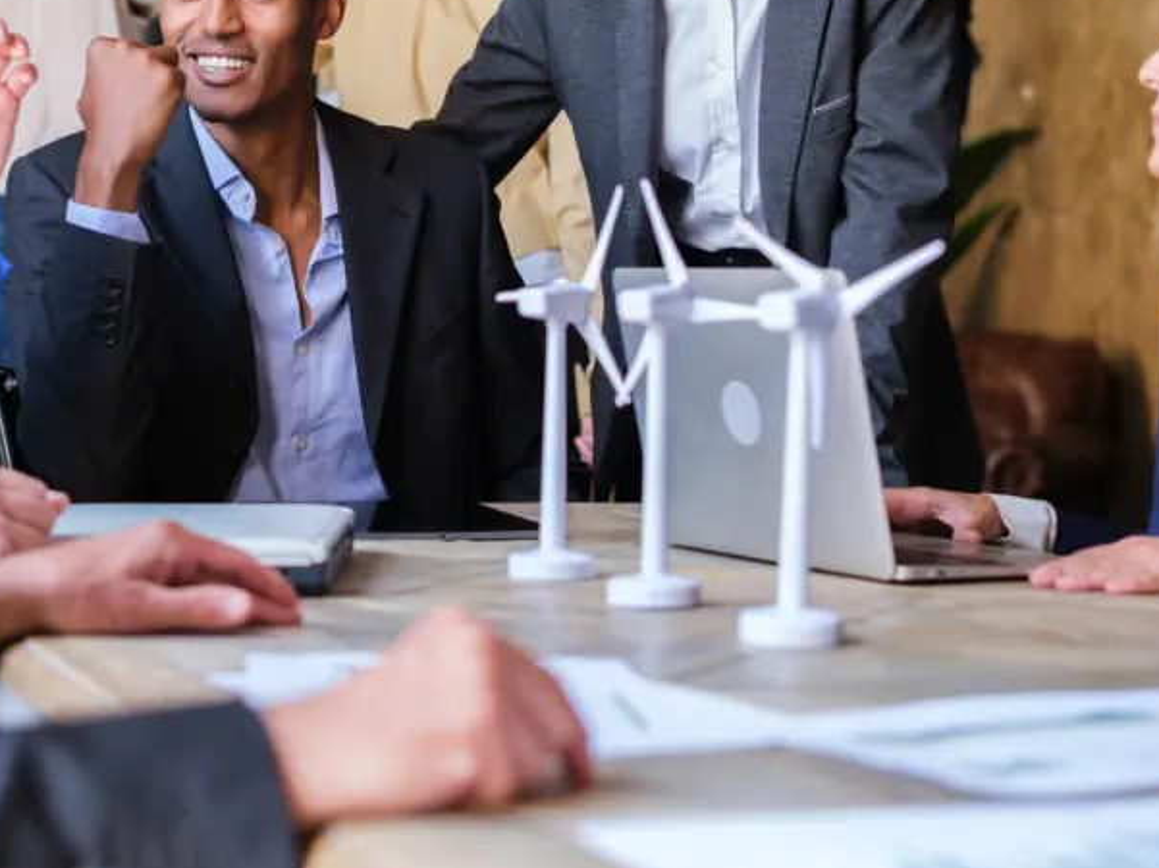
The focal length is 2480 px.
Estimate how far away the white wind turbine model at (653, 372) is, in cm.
188.2
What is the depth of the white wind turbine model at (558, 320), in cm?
212.1
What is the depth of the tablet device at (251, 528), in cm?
210.1
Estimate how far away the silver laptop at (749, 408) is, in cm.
214.5
